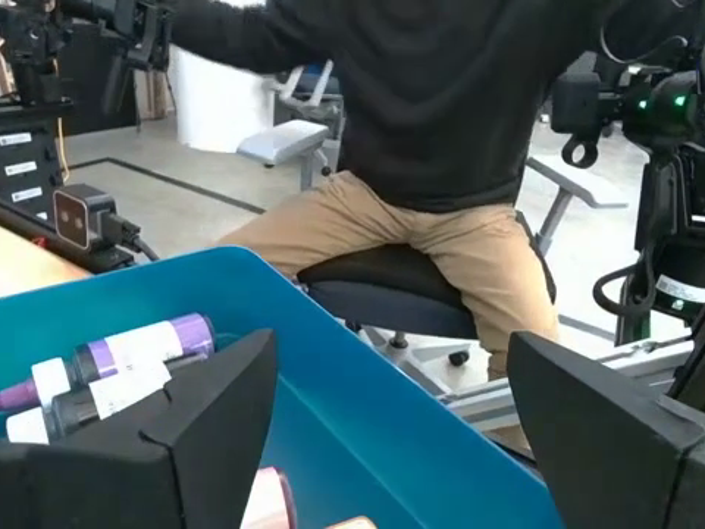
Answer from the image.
Which is further into the scene, the person at (417,134) or the surface at (389,412)?
1: the person at (417,134)
2: the surface at (389,412)
1
Which one's further back, the surface at (163,338) or the surface at (315,228)?
1: the surface at (315,228)
2: the surface at (163,338)
1
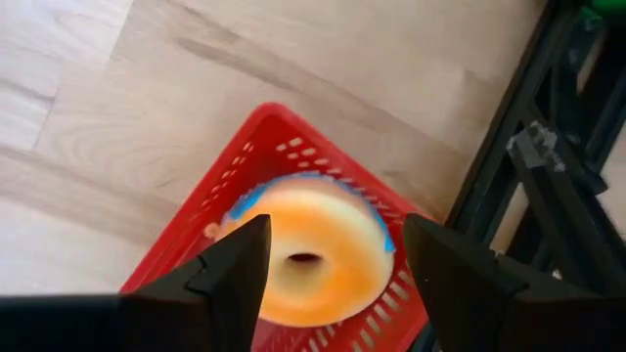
Which is further into the scene, the red basket at (225,197) or the surface at (326,211)?
1: the red basket at (225,197)
2: the surface at (326,211)
1
Which one's further back, the surface at (587,210) or the surface at (462,96)?
1: the surface at (587,210)
2: the surface at (462,96)
2
